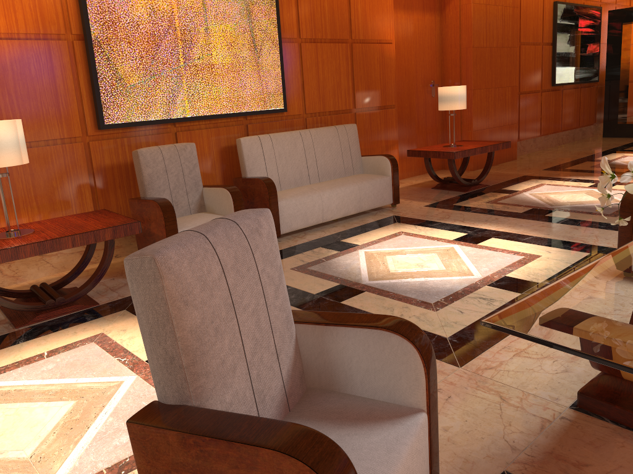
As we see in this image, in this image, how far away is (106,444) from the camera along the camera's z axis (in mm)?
2177

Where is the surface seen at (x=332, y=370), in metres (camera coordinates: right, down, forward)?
(0.05, 0.50, 1.76)

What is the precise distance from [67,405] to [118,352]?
20.3 inches

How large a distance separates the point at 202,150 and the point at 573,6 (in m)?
8.17

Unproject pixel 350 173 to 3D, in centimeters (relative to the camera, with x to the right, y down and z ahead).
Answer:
(37, -46, 607)

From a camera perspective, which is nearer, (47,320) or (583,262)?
(47,320)

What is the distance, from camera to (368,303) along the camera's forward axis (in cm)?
341

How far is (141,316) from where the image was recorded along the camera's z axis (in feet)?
4.38

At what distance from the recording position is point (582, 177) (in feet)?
23.3

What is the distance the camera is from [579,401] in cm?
219

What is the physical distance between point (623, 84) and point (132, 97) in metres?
10.2

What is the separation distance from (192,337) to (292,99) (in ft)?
15.8

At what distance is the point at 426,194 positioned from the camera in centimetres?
673

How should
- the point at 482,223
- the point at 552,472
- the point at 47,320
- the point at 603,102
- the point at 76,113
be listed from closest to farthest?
the point at 552,472 → the point at 47,320 → the point at 76,113 → the point at 482,223 → the point at 603,102

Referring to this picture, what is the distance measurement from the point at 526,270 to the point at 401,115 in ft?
14.2

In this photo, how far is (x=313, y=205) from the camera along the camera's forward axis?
5.22 meters

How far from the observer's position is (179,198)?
4.57 metres

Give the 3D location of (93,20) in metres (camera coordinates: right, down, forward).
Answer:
(-1.78, -1.55, 4.37)

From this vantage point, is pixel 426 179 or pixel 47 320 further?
pixel 426 179

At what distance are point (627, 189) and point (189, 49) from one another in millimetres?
3923

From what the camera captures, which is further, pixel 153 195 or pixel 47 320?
pixel 153 195

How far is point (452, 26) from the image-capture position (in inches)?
314

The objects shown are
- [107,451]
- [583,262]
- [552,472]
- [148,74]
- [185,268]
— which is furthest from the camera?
[148,74]
